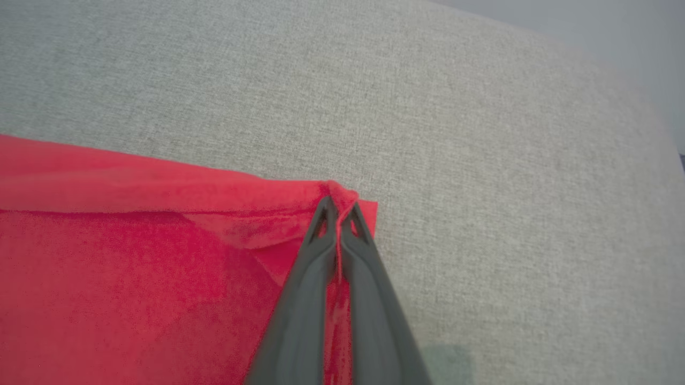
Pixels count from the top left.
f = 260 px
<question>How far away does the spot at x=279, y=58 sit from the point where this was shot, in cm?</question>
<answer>16.5 cm</answer>
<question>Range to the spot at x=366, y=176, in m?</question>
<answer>0.145 m</answer>
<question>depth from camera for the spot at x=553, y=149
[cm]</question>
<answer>17.4 cm</answer>
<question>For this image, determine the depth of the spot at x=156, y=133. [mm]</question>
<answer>135 mm</answer>
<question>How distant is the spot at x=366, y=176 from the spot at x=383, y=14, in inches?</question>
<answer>5.5 in</answer>
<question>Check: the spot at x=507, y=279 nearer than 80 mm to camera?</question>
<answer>no</answer>
